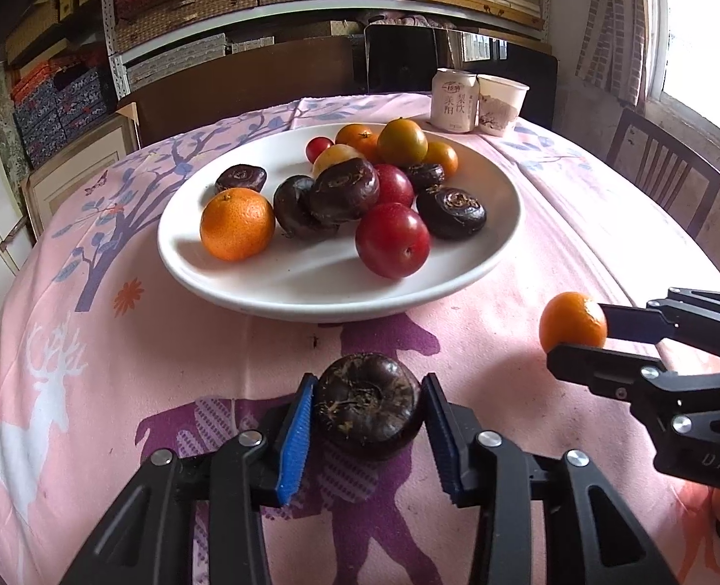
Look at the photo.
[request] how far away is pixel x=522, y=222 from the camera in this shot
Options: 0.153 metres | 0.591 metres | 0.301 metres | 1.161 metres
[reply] 0.153 metres
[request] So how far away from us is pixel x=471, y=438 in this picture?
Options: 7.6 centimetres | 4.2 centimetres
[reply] 7.6 centimetres
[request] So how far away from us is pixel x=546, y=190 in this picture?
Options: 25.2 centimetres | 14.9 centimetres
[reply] 25.2 centimetres
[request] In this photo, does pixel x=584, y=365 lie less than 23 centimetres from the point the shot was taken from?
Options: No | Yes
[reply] Yes
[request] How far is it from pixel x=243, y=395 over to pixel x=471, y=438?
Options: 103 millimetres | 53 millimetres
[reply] 103 millimetres
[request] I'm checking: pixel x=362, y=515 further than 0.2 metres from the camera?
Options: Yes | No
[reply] No
